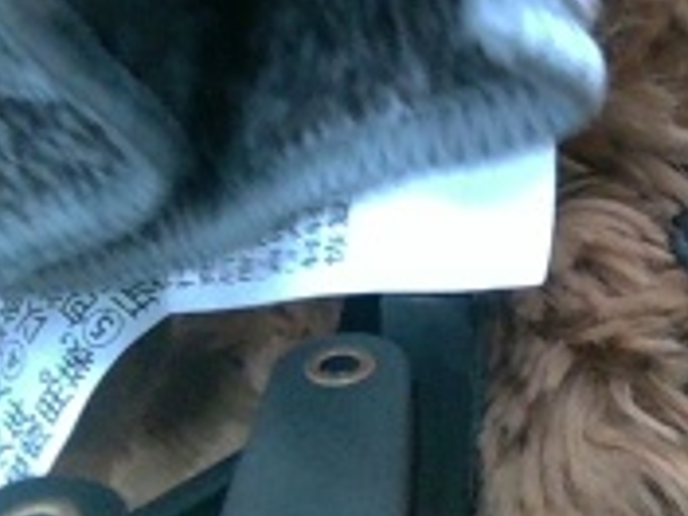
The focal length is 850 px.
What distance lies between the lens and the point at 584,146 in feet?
0.299

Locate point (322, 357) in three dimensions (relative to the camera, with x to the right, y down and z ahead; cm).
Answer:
(-0.1, 0.9, 7.8)

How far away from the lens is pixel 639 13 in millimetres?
82

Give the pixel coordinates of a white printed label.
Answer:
(29, 392)

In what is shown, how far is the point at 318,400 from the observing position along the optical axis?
7.2cm

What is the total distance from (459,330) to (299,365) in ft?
0.053

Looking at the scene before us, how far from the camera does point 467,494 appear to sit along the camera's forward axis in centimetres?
8.2

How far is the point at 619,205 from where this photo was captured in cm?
9.0

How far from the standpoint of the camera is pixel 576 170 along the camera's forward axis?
0.092m

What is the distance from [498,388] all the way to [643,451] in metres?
0.016

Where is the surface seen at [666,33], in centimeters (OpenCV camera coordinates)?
(3.4, -2.3, 8.3)

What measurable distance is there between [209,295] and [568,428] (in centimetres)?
4.2

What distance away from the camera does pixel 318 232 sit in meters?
0.086

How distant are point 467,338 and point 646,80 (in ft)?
0.112

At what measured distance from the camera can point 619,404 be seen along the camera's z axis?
8.3cm
